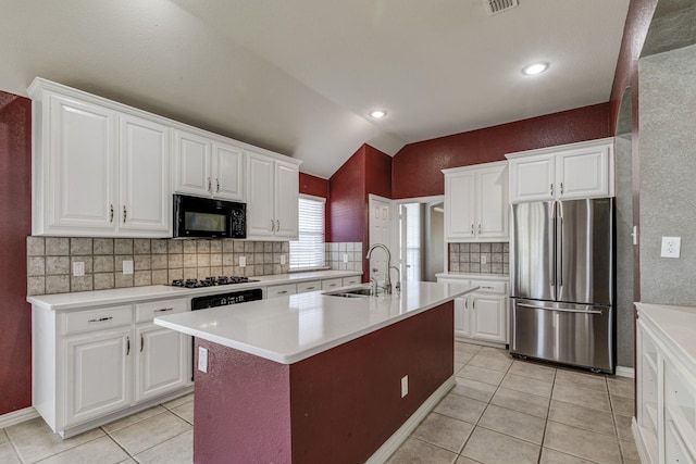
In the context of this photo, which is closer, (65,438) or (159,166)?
(65,438)

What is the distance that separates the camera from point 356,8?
2.34 meters

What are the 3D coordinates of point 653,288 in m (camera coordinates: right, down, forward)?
(1.69, 0.31, 1.88)

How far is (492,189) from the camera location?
4.23 m

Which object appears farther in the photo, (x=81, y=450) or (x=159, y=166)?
(x=159, y=166)

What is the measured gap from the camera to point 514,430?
2.32m

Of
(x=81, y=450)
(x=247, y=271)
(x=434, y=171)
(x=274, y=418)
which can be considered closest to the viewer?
(x=274, y=418)

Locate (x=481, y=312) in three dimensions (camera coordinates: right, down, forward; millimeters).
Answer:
(1632, 986, 4148)

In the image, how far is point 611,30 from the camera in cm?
256

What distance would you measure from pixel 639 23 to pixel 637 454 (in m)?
2.53

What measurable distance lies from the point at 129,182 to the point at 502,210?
3.93 metres

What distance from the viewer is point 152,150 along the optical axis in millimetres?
2854

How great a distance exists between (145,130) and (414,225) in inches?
195

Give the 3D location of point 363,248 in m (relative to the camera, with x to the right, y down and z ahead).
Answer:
(0.23, 0.24, 4.90)

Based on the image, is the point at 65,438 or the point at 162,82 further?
the point at 162,82

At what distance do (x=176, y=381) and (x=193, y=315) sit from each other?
4.32 feet

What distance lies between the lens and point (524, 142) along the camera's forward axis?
14.1 ft

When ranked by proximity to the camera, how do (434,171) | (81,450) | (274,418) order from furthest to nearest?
(434,171)
(81,450)
(274,418)

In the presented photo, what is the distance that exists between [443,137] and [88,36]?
410cm

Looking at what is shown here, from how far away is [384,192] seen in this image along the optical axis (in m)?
5.29

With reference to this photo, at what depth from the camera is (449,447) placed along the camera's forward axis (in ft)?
6.97

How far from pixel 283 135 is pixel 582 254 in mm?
3473

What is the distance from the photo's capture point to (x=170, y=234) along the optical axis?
298 cm
